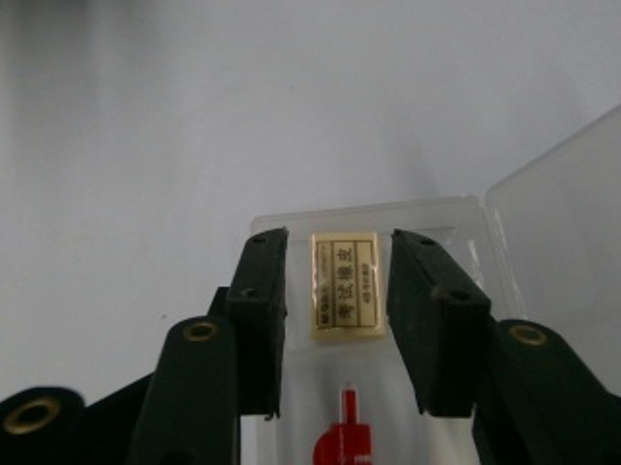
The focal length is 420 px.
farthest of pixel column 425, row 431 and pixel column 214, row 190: pixel column 214, row 190
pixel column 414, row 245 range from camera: 8.9 centimetres
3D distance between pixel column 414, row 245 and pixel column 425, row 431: 6.7 centimetres
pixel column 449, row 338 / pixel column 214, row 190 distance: 11.4 centimetres
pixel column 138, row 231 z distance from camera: 15.5 centimetres
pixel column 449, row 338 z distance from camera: 6.9 centimetres
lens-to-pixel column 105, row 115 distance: 17.8 centimetres
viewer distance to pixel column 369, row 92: 17.4 centimetres
